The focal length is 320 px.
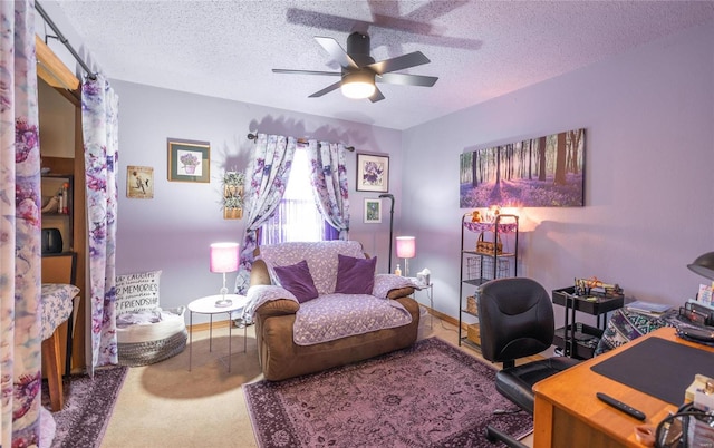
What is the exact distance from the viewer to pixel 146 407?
2.15 m

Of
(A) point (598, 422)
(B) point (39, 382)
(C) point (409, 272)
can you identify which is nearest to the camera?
(A) point (598, 422)

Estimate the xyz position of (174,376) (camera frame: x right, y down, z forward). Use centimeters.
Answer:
(-145, 121, 257)

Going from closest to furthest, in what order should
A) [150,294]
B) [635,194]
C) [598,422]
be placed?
[598,422], [635,194], [150,294]

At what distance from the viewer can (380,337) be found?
9.19 feet

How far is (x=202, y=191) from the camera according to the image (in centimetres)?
355

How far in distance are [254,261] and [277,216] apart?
94 centimetres

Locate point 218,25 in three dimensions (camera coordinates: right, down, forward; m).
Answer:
(-0.93, -1.34, 2.16)

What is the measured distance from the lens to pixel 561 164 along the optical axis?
2.80m

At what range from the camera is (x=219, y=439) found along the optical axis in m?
1.87

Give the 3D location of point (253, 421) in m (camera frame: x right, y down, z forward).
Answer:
(-0.65, 1.24, 2.02)

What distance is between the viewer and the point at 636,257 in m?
2.38

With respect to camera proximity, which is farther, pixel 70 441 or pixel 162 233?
pixel 162 233

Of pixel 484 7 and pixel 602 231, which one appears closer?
pixel 484 7

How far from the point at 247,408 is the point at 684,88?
11.9ft

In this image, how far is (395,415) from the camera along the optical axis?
2107 millimetres

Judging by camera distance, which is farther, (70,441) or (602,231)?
(602,231)

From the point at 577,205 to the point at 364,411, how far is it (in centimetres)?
235

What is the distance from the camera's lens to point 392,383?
2.48m

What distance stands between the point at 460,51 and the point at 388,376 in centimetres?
260

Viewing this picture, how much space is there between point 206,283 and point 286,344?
5.37 feet

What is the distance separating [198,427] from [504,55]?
335 centimetres

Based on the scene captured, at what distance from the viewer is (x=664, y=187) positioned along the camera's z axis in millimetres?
2242
